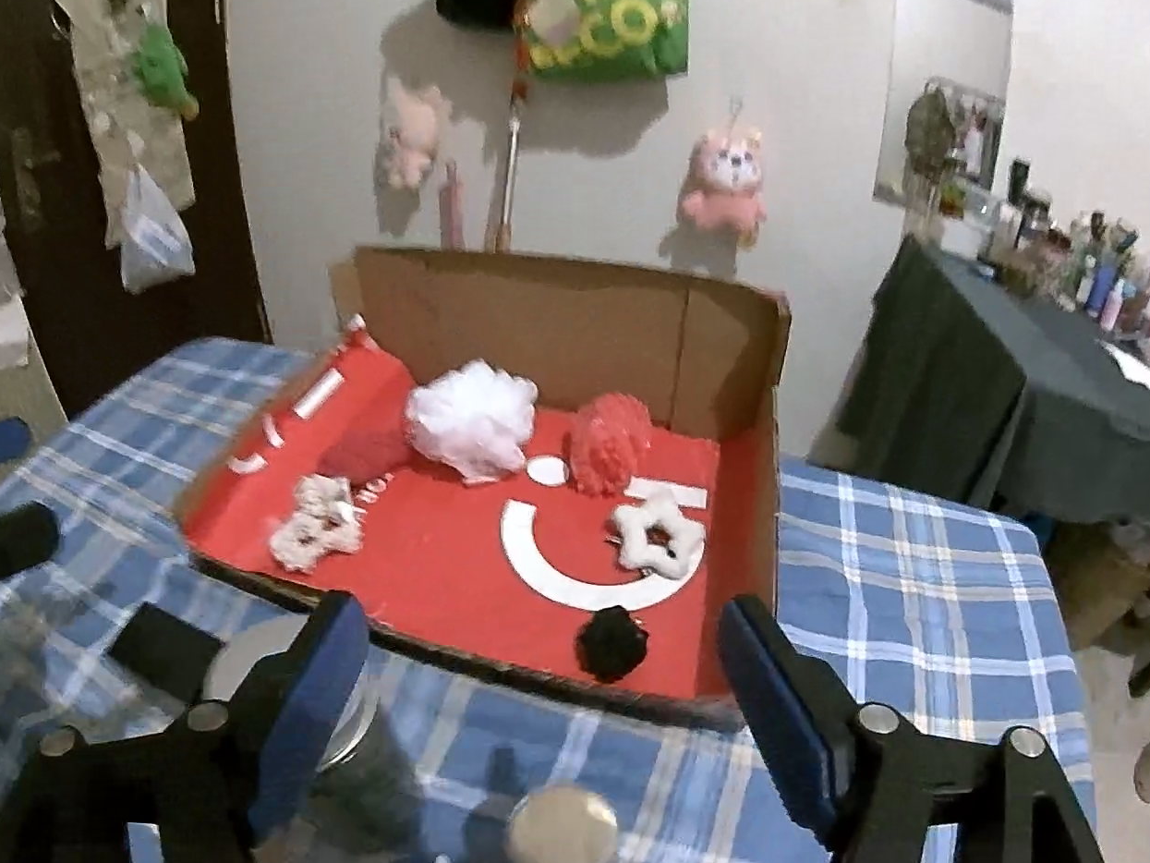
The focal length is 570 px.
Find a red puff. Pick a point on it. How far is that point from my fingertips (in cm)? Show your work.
Where the fingertips would meet: at (542, 608), depth ≈ 12.9 cm
Red puff: at (611, 441), depth ≈ 39.3 cm
Ahead = object depth - fingertip depth = 39.3 - 12.9 = 26.4 cm
Right of the fingertips ≈ 4.9 cm
Down from the fingertips ≈ -4.3 cm
Total distance = √(ahead² + right² + down²) = √(26.4² + 4.9² + (-4.3)²) = 27.2 cm
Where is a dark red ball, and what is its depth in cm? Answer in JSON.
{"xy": [364, 450], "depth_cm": 40.6}
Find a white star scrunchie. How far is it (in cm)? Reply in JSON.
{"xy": [658, 535], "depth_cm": 37.3}
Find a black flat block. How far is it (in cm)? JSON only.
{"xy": [164, 638], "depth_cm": 23.1}
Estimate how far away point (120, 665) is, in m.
0.22
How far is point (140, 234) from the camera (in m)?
1.07
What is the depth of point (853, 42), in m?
0.82
